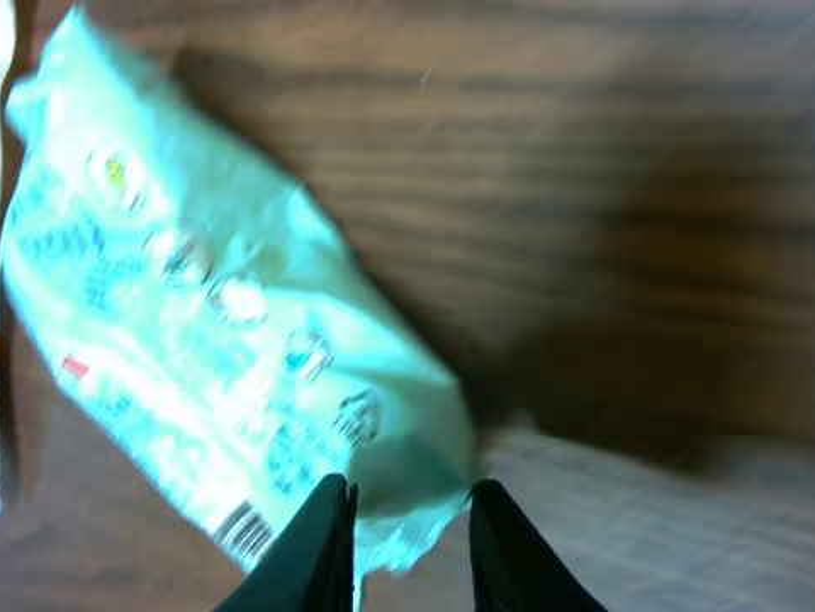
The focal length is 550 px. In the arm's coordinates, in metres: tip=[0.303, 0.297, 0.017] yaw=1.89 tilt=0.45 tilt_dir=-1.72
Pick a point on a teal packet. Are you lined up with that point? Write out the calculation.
Teal packet: pixel (228, 323)
Going straight down, the gripper lands at: (432, 496)
Error right in the picture ≈ -0.041 m
Error up in the picture ≈ 0.027 m
Picture right, in the arm's axes = (cos(yaw), sin(yaw)) = (cos(1.89), sin(1.89)) = (-0.314, 0.949)
Picture up, in the arm's axes = (-sin(yaw), cos(yaw)) = (-0.949, -0.314)
Move = error right × picture right + error up × picture up = -0.041 × (-0.314, 0.949) + 0.027 × (-0.949, -0.314) = (-0.013, -0.047) m
Target = tip + move = (0.303, 0.297) + (-0.013, -0.047) = (0.290, 0.250) m
Distance to move = √((-0.013)² + (-0.047)²) = 0.049 m
Lined up (within 0.02 m)? 0.049 ≥ 0.02, so no
